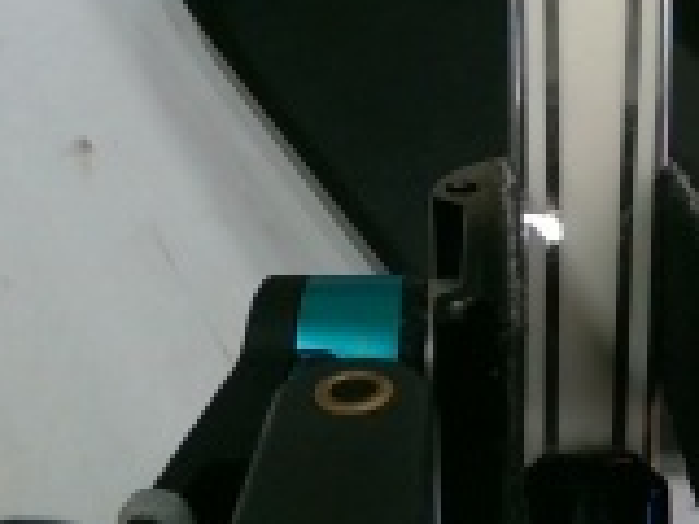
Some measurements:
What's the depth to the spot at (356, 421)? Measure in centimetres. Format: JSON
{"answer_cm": 6.7}
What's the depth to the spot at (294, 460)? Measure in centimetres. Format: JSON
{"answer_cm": 6.3}
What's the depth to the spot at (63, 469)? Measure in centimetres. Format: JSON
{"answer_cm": 28.1}
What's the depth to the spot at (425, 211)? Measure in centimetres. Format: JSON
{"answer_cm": 29.8}
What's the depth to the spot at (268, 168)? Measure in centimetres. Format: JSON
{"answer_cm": 31.5}
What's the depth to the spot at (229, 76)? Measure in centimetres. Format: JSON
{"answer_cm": 33.1}
